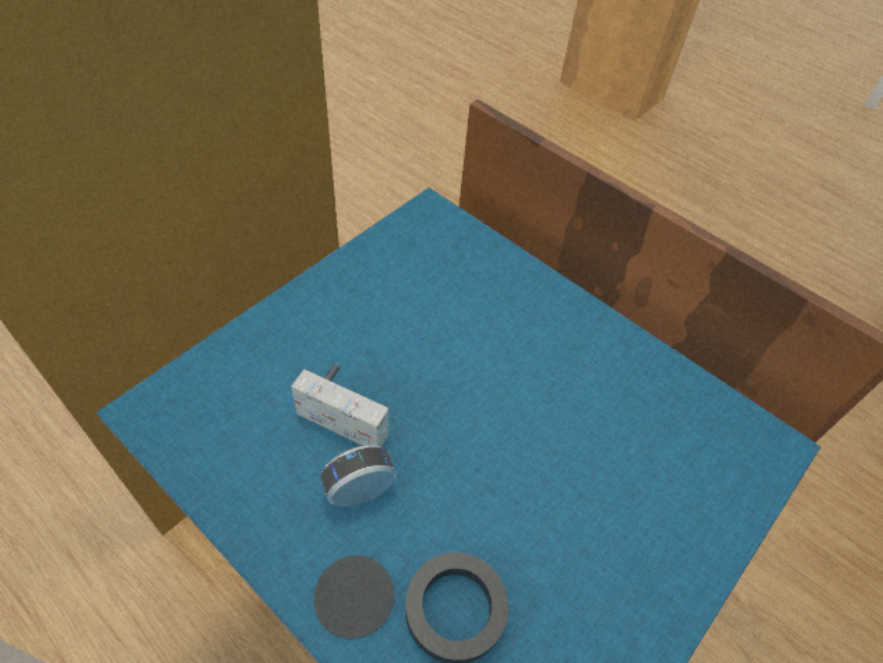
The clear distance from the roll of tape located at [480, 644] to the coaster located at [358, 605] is 1.4 centimeters.
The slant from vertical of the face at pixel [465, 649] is 89 degrees.
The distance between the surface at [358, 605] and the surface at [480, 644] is 14.0 centimeters.
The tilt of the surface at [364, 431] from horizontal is 90 degrees.
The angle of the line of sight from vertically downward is 37 degrees.
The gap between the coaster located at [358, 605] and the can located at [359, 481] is 5.7 centimeters.
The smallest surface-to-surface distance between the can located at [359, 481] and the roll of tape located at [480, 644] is 9.9 centimeters.
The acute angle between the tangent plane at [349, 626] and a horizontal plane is 0 degrees.
